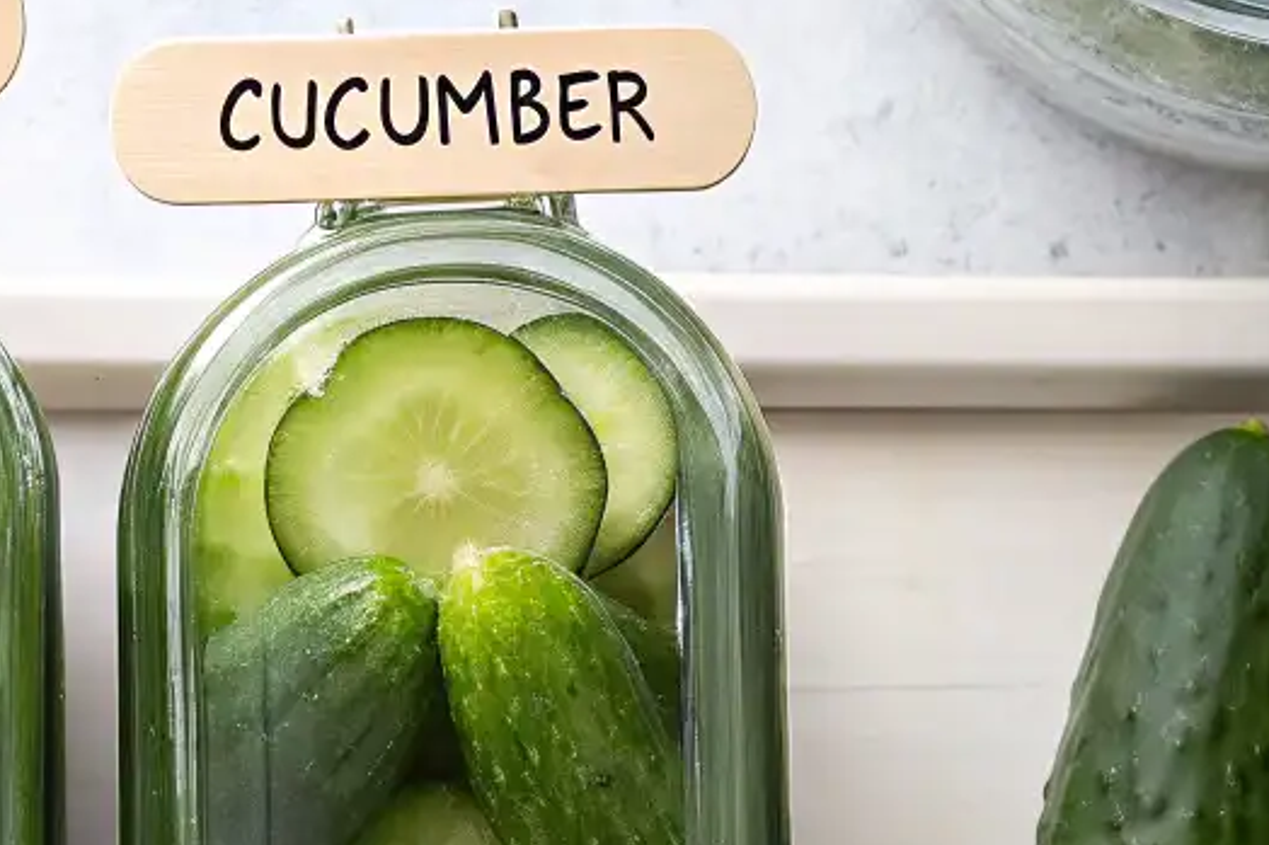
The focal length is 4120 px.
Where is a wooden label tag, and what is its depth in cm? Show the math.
Location: (437, 112)
Opposite edges: (115, 124), (754, 102)
Span in pixels = sqrt((754 - 115)^2 + (124 - 102)^2) = 639 px
Physical span: about 8.8 cm
Distance = focal length * physical span / span in pixels = 4120 * 8.8 / 639 = 56.7 cm
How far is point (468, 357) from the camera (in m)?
0.56
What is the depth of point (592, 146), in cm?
56.4
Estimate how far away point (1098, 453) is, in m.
0.64
